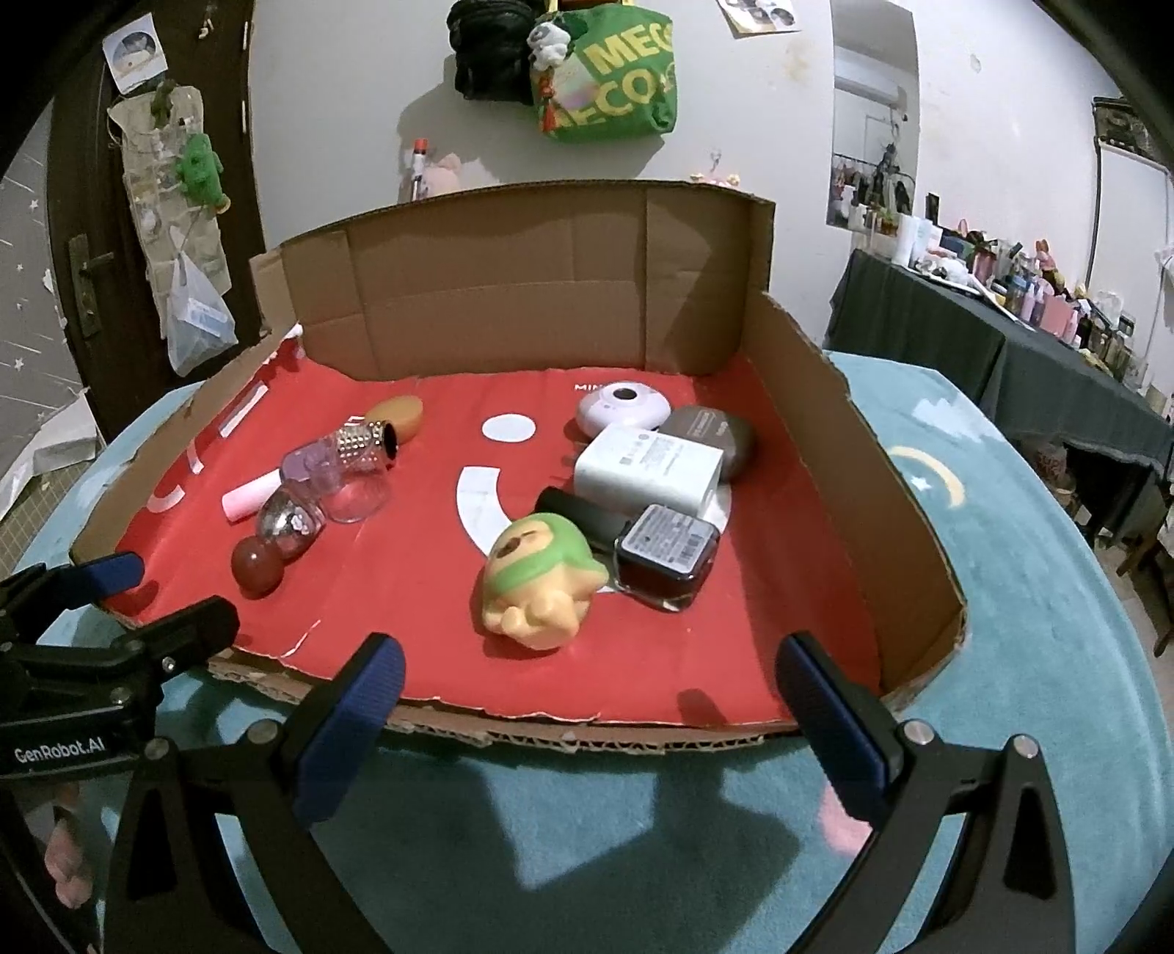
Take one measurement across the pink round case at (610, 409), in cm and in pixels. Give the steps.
Physical size ≈ 5.2 cm
Opposite edges: (576, 414), (667, 401)
Size in pixels = √((667 - 576)² + (414 - 401)²) = 92 px
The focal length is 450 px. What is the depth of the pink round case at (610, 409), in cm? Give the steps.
Distance = focal length · physical size / size in pixels = 450 · 5.2 / 92 = 25.4 cm
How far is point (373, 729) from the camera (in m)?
0.084
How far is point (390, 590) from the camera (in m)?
0.173
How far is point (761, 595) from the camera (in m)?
0.168
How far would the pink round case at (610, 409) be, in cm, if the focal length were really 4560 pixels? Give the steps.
Distance = focal length · physical size / size in pixels = 4560 · 5.2 / 92 = 257.7 cm
